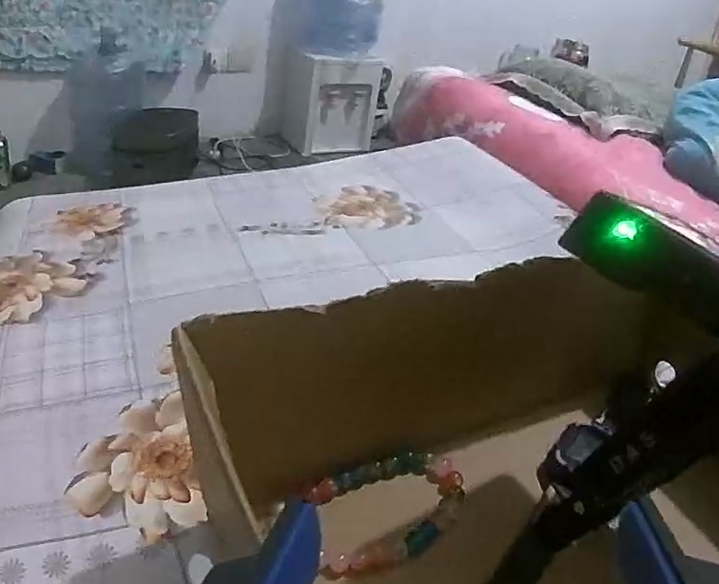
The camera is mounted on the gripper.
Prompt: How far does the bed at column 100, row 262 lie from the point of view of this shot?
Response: approx. 45.8 centimeters

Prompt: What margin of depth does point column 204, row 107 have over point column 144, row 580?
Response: approx. 175.6 centimeters

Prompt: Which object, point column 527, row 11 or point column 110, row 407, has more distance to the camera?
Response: point column 527, row 11

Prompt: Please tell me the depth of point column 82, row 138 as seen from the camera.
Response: approx. 177.2 centimeters

